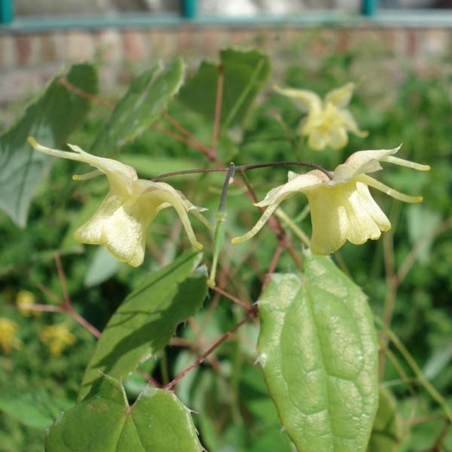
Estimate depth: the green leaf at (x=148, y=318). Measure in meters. 0.243 meters
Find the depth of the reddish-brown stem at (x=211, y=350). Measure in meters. 0.231 meters
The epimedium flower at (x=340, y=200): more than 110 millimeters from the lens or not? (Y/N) Y
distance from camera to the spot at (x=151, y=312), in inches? 9.6 inches
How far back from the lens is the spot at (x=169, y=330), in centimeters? 23.8 centimeters
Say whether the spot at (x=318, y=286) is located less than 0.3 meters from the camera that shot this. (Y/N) Y
